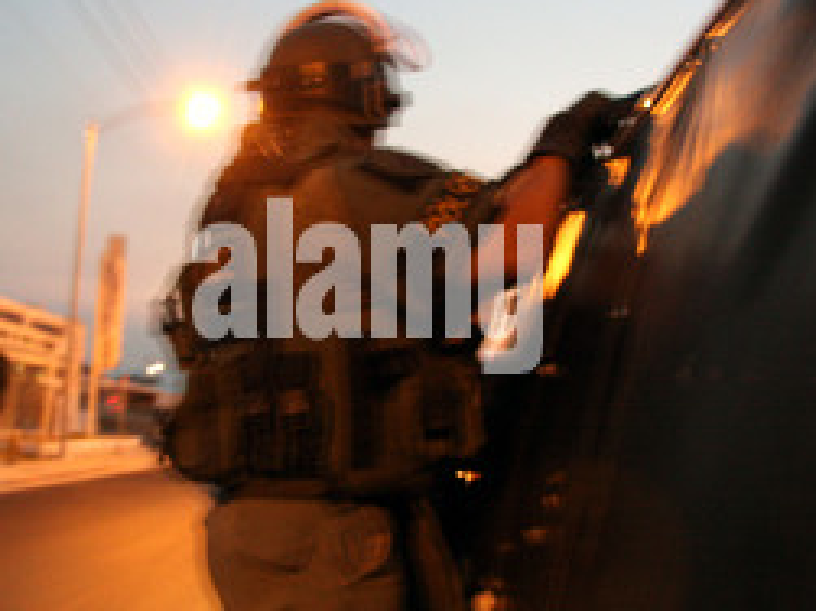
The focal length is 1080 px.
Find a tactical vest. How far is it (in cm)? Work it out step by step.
Pixel: (329, 375)
Edge pixels: (294, 495), (365, 147)
Size in the image = sqrt((365 - 294)^2 + (495 - 147)^2) = 355 px
True size: about 60.5 cm
Distance from the camera = focal length * true size / size in the image = 1080 * 60.5 / 355 = 184.1 cm
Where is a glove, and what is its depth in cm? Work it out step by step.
Pixel: (583, 128)
Edge pixels: (528, 157), (635, 99)
Size in the image = sqrt((635 - 528)^2 + (157 - 99)^2) = 122 px
True size: about 20.2 cm
Distance from the camera = focal length * true size / size in the image = 1080 * 20.2 / 122 = 178.8 cm
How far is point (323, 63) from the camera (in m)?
2.066
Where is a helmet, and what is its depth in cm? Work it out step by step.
Pixel: (336, 66)
Edge pixels: (248, 86), (421, 60)
Size in the image = sqrt((421 - 248)^2 + (86 - 60)^2) = 175 px
True size: about 33.5 cm
Distance from the camera = focal length * true size / size in the image = 1080 * 33.5 / 175 = 206.7 cm
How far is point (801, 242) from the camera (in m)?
1.349
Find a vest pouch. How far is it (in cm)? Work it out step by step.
Pixel: (209, 417)
Edge pixels: (199, 479), (225, 346)
Size in the image = sqrt((225 - 199)^2 + (479 - 346)^2) = 136 px
True size: about 24.3 cm
Distance from the camera = focal length * true size / size in the image = 1080 * 24.3 / 136 = 193.0 cm
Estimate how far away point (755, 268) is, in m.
1.386
